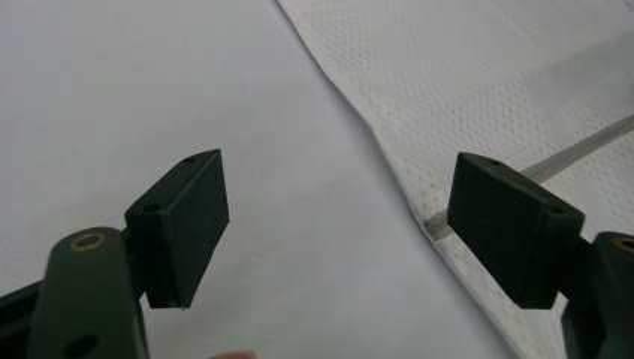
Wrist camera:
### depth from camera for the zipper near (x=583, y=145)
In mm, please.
233mm

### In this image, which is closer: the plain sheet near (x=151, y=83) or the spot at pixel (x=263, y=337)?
the spot at pixel (x=263, y=337)

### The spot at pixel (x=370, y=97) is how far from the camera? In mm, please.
209mm

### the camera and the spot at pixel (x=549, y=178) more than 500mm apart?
no

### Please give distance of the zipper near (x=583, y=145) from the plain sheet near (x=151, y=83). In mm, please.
293mm

